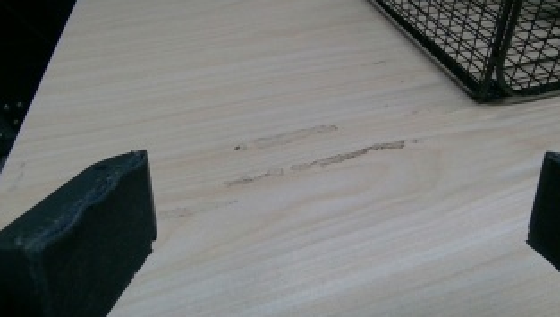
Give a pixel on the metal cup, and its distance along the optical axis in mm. No metal cup in this image
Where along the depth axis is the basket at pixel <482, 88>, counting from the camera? 217 millimeters
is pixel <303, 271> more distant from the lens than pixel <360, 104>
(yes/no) No
